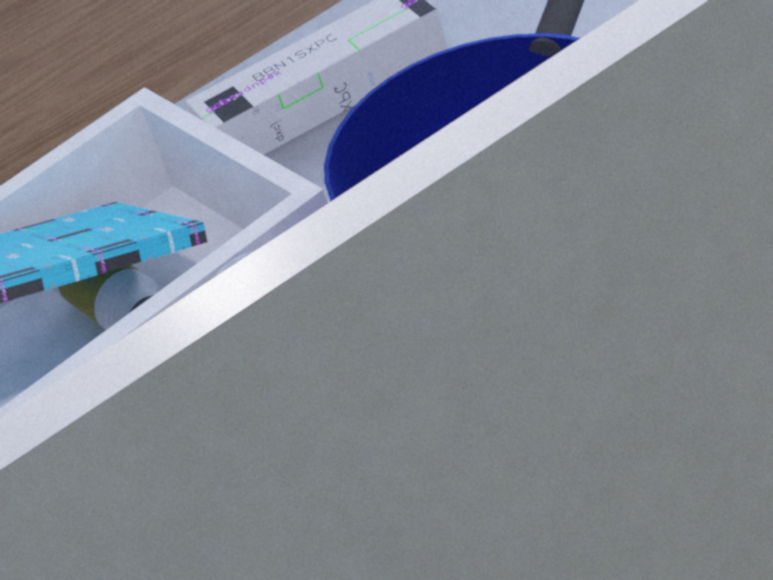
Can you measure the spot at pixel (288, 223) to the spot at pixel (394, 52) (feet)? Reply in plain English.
My estimate is 0.8 feet.
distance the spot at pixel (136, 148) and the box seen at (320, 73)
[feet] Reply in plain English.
I get 0.5 feet.
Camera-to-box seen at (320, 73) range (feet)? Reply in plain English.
It's about 4.6 feet away.
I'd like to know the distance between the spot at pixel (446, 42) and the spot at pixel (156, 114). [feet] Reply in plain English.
0.8 feet or so.
